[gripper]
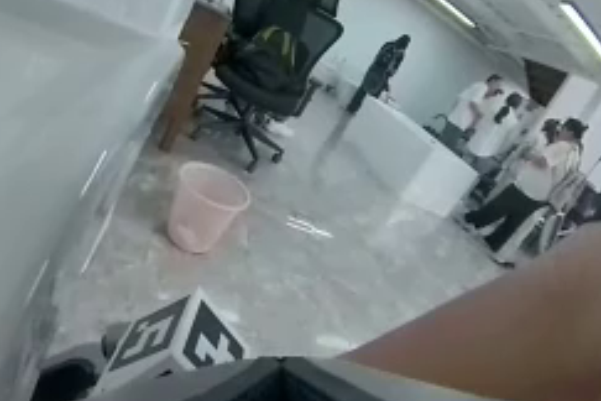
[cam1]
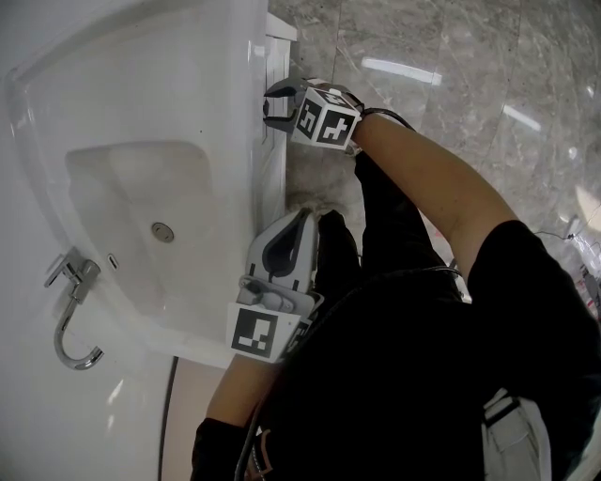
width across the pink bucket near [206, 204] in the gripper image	0.24 meters.
